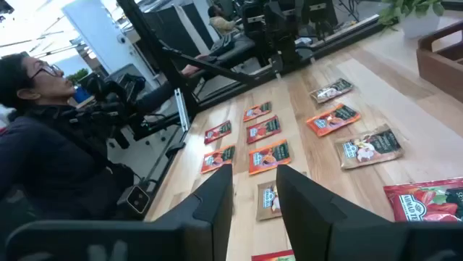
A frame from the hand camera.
Still short of the red strawberry sachet near (x=427, y=201) after the jaws advance 4.2 centimetres straight ahead?
Answer: Yes
Figure out whether the red strawberry sachet near (x=427, y=201) lies left or right of the hand.
Answer: Right
How should the TCP move vertically in its camera image, up or down, to point straight at the red strawberry sachet near (x=427, y=201)?
Answer: Down
